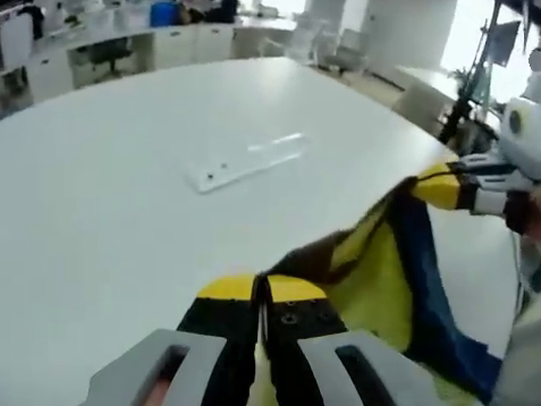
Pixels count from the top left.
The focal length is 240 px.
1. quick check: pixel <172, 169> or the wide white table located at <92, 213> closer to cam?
the wide white table located at <92, 213>
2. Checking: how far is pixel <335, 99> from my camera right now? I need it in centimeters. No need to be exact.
approximately 70 cm
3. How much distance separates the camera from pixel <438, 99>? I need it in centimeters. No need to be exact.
approximately 162 cm
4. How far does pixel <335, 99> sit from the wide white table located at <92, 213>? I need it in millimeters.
approximately 724 mm
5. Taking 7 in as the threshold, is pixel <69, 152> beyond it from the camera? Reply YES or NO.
YES
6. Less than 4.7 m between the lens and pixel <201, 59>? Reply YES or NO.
YES
